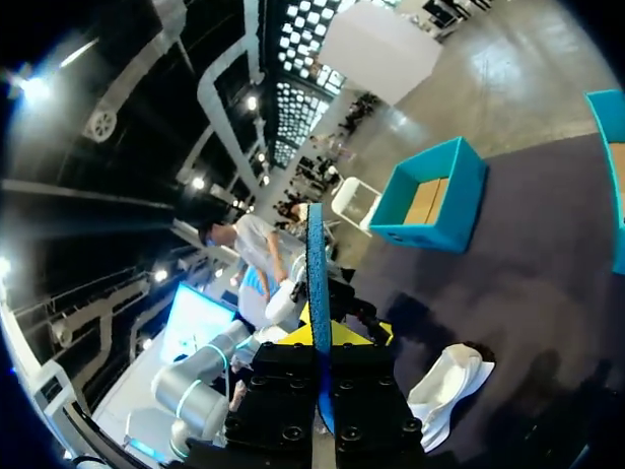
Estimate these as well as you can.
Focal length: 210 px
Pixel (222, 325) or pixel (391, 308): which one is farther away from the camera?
pixel (222, 325)

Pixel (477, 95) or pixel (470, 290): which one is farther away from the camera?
pixel (477, 95)

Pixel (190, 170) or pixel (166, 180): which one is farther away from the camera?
pixel (190, 170)

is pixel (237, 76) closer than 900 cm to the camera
yes

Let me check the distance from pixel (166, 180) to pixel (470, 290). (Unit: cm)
roughly 654 cm

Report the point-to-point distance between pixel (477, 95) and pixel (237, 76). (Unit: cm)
roughly 631 cm

